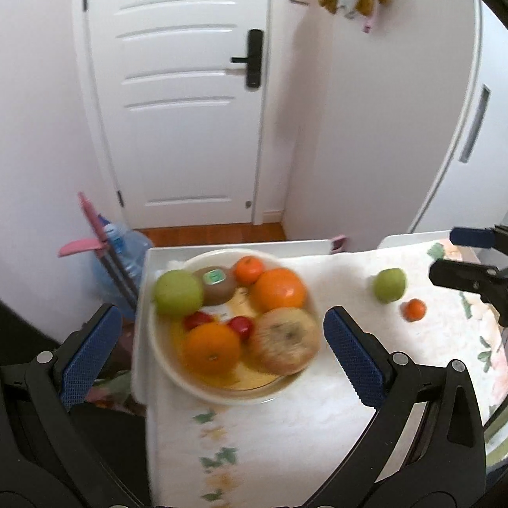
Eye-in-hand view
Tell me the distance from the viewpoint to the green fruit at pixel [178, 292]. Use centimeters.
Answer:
approximately 23.3 cm
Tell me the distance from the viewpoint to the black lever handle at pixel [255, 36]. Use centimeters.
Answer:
approximately 70.8 cm
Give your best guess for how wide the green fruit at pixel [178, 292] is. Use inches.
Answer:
approximately 2.0 in
